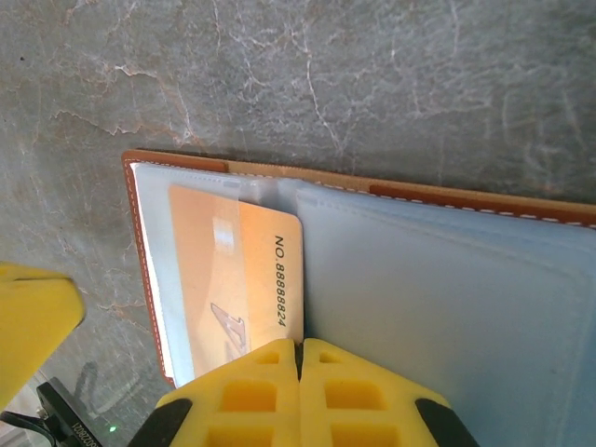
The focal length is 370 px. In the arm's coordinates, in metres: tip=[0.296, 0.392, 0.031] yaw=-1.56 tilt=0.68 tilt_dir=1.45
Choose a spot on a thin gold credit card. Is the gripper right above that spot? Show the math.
Thin gold credit card: pixel (238, 249)
Going straight down, the gripper lands at: (328, 335)
Offset right in the picture ≈ -0.024 m
Offset up in the picture ≈ 0.023 m
Picture right, in the arm's axes = (cos(yaw), sin(yaw)) = (cos(-1.56), sin(-1.56)) = (0.011, -1.000)
Picture up, in the arm's axes = (-sin(yaw), cos(yaw)) = (1.000, 0.011)
Move = offset right · picture right + offset up · picture up = -0.024 · (0.011, -1.000) + 0.023 · (1.000, 0.011) = (0.023, 0.024) m
Target = tip + move = (0.296, 0.392) + (0.023, 0.024) = (0.319, 0.416) m
Length of the move = √(0.023² + 0.024²) = 0.033 m
Lined up (within 0.02 m)? 0.033 ≥ 0.02, so no
